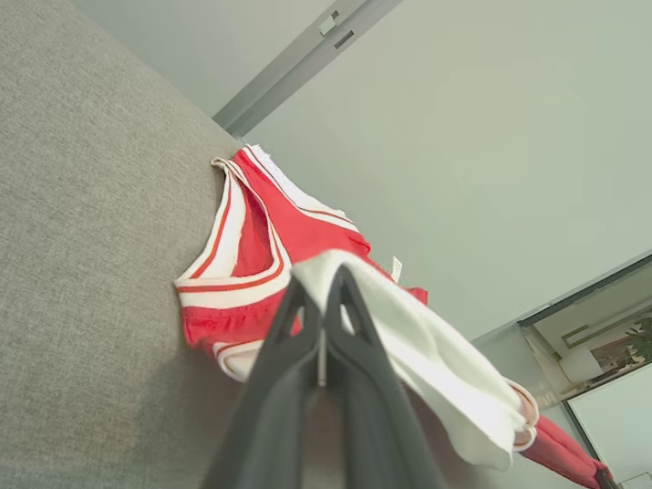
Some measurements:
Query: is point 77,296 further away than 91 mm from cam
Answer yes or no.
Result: yes
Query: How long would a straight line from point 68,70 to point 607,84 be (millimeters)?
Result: roughly 907 mm
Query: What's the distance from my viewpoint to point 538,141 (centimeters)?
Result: 91 cm, roughly.
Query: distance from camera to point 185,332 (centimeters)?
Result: That's 23 cm.
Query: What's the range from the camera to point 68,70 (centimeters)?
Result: I'd say 28 cm.
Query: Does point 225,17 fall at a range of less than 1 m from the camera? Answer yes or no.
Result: yes
